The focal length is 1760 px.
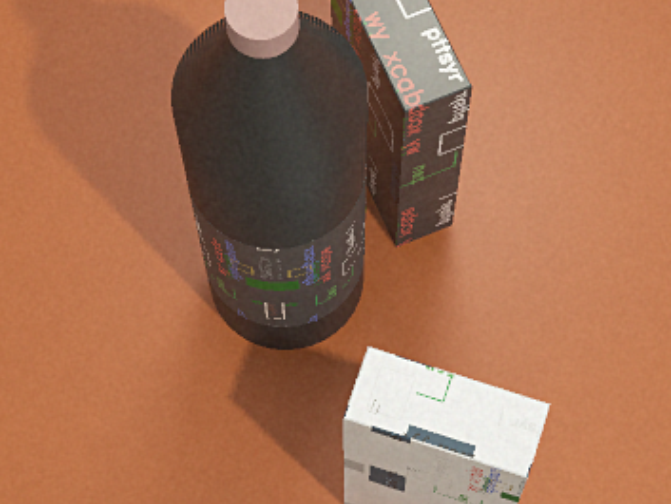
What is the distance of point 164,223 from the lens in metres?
1.012

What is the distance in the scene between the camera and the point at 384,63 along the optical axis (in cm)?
84.9

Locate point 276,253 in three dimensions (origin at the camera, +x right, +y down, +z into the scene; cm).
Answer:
(-2.8, 0.1, 84.5)

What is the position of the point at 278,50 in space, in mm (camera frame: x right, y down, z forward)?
(-23, -82, 716)

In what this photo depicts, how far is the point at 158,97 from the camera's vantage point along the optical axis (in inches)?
41.01

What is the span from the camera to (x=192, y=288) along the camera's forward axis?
39.29 inches

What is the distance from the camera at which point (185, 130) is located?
77.2cm

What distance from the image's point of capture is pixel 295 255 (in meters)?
0.851

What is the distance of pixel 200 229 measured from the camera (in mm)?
877

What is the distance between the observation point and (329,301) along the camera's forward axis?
36.71 inches

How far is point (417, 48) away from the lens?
0.852m

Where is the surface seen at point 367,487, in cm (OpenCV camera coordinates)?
(1.6, 12.0, 89.5)
